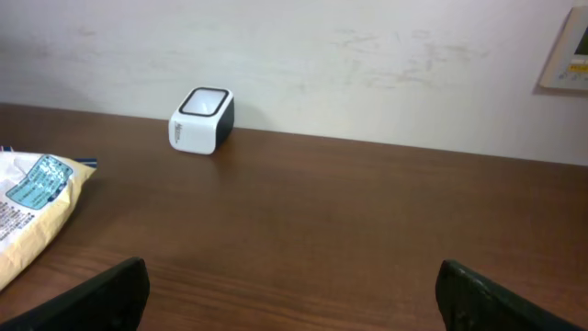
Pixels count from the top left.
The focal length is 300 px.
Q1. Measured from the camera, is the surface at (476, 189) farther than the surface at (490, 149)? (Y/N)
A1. N

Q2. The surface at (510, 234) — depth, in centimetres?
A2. 39

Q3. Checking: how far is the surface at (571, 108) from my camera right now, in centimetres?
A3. 53

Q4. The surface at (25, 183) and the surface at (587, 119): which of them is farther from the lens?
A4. surface at (587, 119)

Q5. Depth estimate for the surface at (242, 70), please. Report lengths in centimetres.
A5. 60

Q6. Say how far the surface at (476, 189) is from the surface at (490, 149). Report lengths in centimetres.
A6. 16

